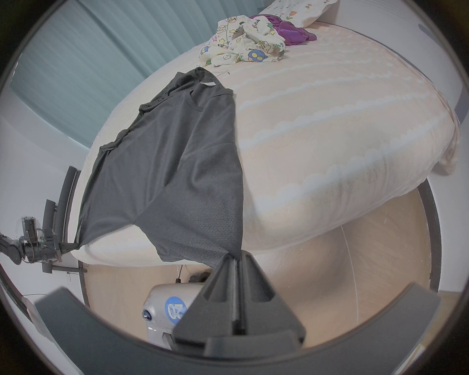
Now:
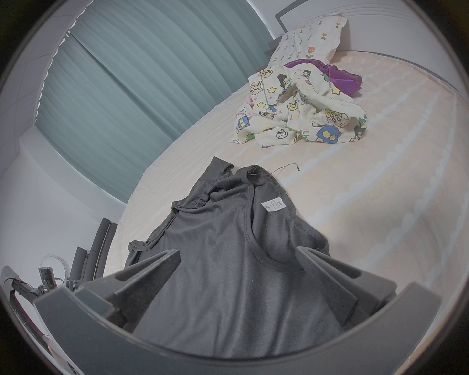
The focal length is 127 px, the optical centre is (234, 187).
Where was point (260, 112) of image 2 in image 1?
[218, 44]
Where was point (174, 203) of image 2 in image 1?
[141, 105]
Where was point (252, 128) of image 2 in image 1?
[209, 53]
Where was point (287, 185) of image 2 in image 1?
[219, 80]
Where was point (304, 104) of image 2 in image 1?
[246, 38]
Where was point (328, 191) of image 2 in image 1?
[241, 79]
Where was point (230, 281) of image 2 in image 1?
[169, 127]
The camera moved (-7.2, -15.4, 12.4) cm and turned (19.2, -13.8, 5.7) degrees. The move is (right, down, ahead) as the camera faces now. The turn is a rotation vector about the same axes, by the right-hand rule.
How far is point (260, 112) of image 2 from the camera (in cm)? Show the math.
Same point in image 1: (218, 44)
Lens distortion: too large to triangulate
Depth ~ 27.6 cm
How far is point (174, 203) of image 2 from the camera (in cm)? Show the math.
Same point in image 1: (141, 105)
Lens distortion: too large to triangulate
Depth ~ 31.5 cm
